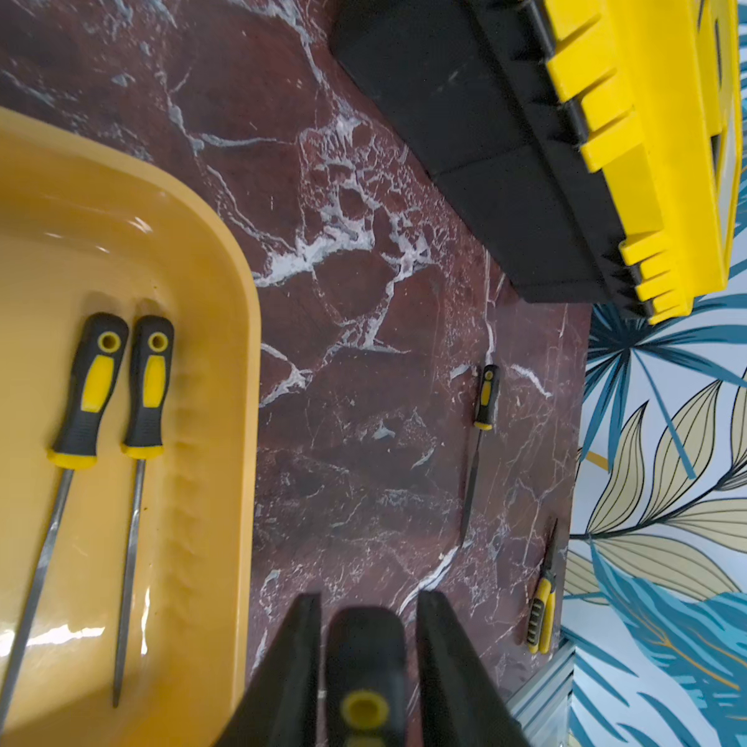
Query: the loose file at (485, 398) less than 200 millimetres from the end effector fingertips
Result: No
